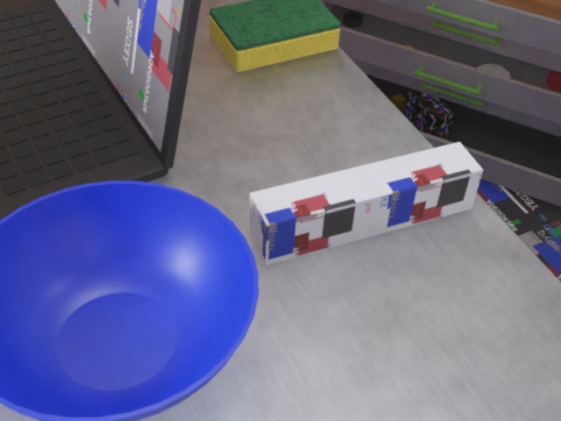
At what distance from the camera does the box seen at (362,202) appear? 56.7 cm.
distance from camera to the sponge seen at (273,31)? 74.7 cm.
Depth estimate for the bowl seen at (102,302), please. 54.3 cm.
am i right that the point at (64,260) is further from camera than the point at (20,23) No.
